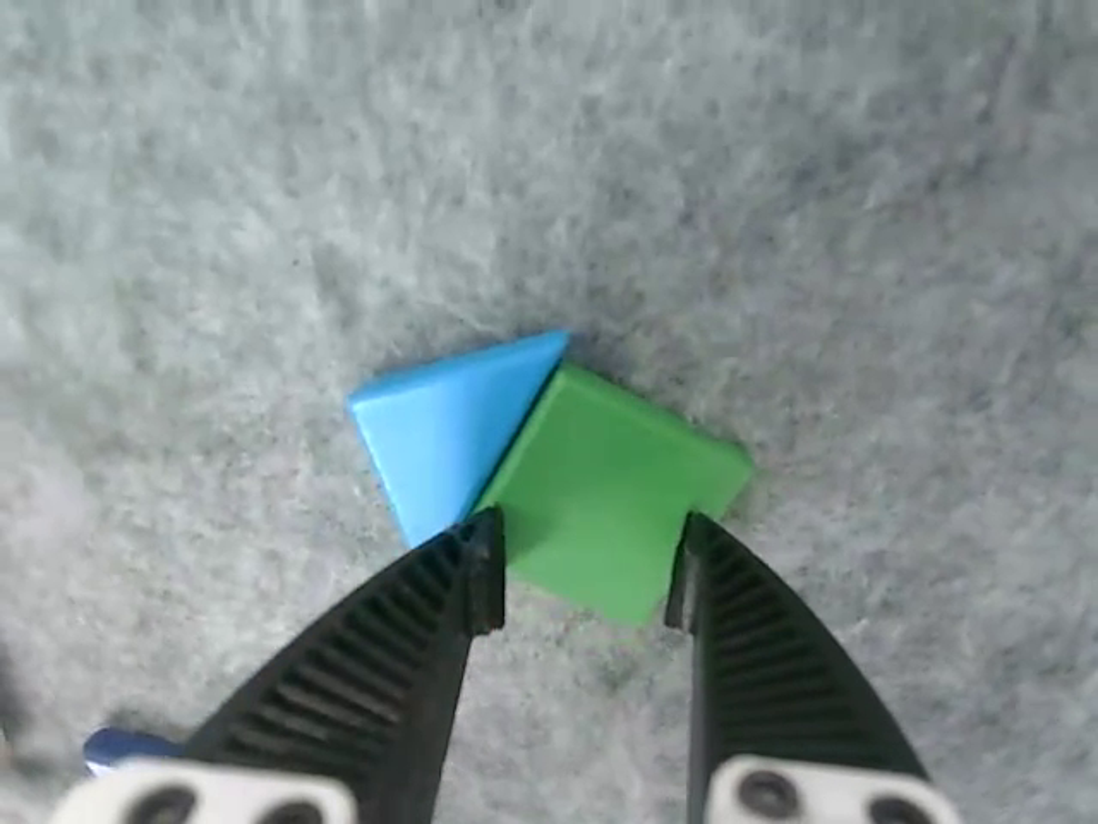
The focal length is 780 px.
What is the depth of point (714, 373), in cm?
11.7
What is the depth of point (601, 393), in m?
0.111
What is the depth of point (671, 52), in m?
0.101
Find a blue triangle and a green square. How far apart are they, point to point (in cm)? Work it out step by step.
Blue triangle: pixel (440, 421), depth ≈ 11.5 cm
Green square: pixel (601, 479), depth ≈ 11.7 cm
Offset across the image ≈ 2.6 cm
Depth offset = 11.7 − 11.5 = 0.2 cm
Total distance = √(offset across the image² + depth offset²) = √(2.6² + 0.2²) = 2.6 cm
